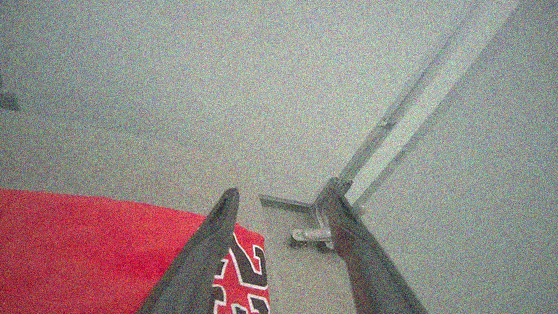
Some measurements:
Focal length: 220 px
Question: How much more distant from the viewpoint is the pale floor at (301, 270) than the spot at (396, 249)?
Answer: Just about 11.0 centimeters.

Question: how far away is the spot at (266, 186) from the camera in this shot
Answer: It's 78.4 centimeters away.

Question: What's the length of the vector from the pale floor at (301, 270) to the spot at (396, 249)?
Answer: About 27.0 centimeters apart.

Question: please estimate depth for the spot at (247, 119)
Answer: Close to 61.1 centimeters.

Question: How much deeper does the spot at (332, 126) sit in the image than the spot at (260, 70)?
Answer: My estimate is 12.5 centimeters.

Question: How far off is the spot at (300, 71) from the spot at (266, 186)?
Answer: About 39.9 centimeters apart.

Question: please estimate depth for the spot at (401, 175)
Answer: 57.2 centimeters or so.

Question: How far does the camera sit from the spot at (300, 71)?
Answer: Approximately 55.4 centimeters.

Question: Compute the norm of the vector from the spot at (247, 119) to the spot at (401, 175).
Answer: Best guess: 44.7 centimeters.

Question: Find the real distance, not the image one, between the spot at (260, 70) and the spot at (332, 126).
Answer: Around 27.0 centimeters, point to point.

